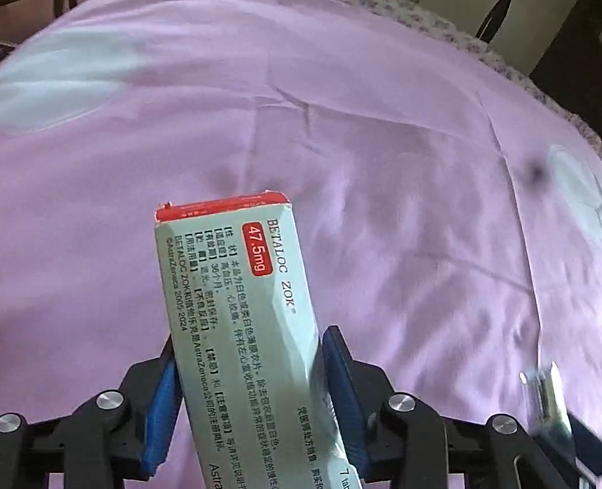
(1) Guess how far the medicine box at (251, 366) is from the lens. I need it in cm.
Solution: The depth is 9.4 cm.
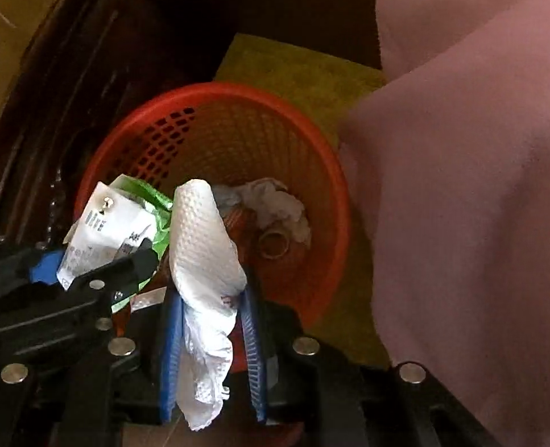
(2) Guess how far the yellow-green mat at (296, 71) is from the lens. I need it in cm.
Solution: The depth is 41.6 cm.
